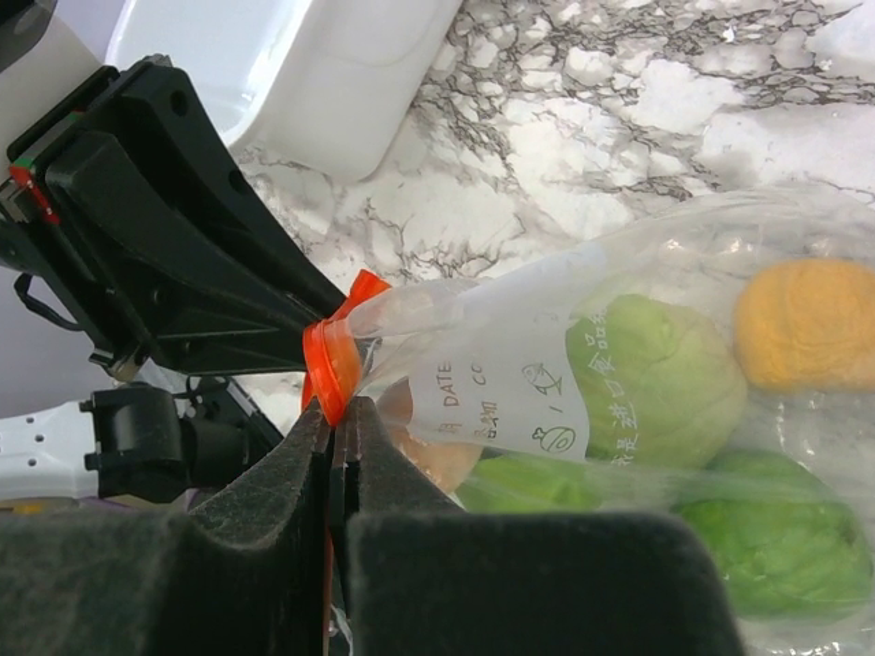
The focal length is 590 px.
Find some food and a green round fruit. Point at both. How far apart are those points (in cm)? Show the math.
Food: pixel (818, 313), depth ≈ 24.5 cm
Green round fruit: pixel (661, 381), depth ≈ 24.5 cm
Difference in the image plane ≈ 7.3 cm
Depth difference = 24.5 - 24.5 = 0.0 cm
Distance = √(difference in the image plane² + depth difference²) = √(7.3² + 0.0²) = 7.3 cm
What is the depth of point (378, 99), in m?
0.46
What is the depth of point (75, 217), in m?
0.17
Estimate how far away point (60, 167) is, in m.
0.16
